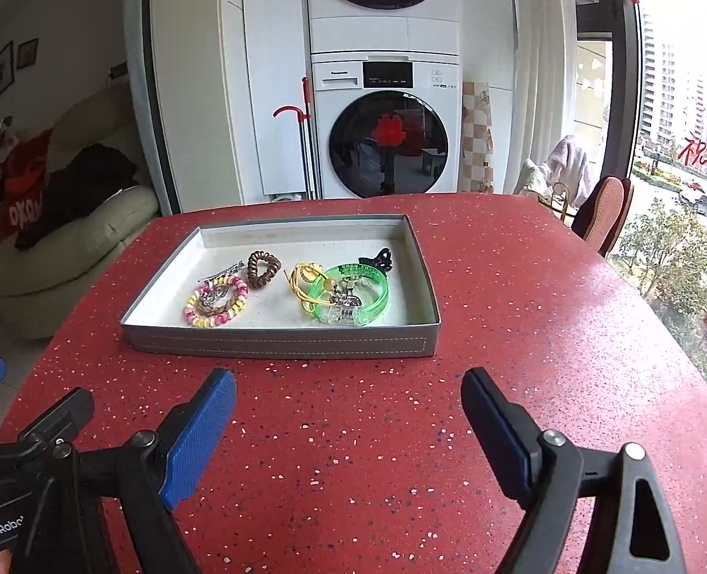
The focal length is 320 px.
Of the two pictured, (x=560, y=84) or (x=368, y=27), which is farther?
(x=368, y=27)

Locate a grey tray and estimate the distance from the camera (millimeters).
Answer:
(283,343), 246 millimeters

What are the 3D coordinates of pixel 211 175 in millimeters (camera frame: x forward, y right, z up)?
(994, -494, 389)

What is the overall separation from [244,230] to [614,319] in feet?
1.55

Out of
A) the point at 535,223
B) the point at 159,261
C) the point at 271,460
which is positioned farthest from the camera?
the point at 535,223

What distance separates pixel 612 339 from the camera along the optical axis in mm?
246

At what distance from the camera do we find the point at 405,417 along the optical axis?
212 mm

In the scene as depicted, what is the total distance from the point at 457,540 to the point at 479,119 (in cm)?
146.6

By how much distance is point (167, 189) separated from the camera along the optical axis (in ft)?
3.34

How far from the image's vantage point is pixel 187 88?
80.1 centimetres

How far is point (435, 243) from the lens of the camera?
41.2cm

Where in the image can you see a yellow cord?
(304, 283)

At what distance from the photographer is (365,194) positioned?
1347 millimetres

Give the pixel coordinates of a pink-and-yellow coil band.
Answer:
(216,303)

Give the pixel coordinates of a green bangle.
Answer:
(353,293)

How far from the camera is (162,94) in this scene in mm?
802

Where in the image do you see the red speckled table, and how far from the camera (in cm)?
[356, 479], 17.5 cm

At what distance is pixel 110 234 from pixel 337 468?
0.96 metres

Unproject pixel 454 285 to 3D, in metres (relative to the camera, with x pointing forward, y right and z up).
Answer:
(0.337, 0.110, 0.002)

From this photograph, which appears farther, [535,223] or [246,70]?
[246,70]

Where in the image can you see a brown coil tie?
(263, 268)

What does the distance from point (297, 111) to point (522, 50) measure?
2.943 ft

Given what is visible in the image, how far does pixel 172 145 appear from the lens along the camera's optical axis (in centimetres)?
91.5
